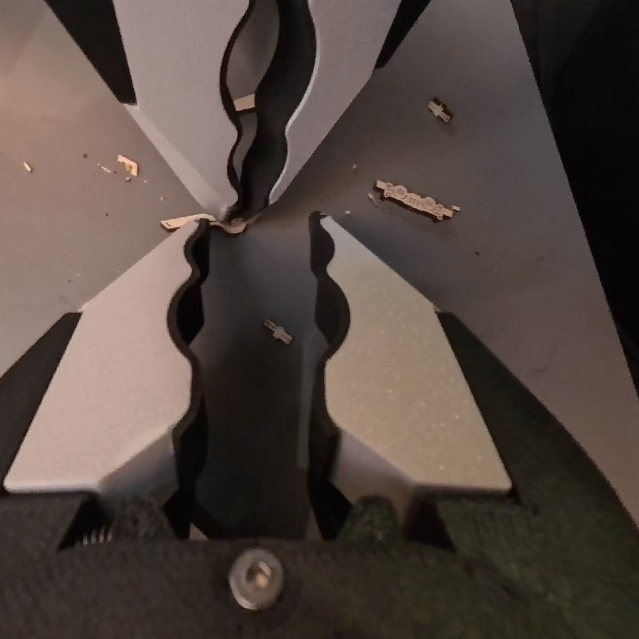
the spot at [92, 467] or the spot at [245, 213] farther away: The spot at [245, 213]
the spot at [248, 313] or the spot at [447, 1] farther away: The spot at [447, 1]
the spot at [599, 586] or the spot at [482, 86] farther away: The spot at [482, 86]
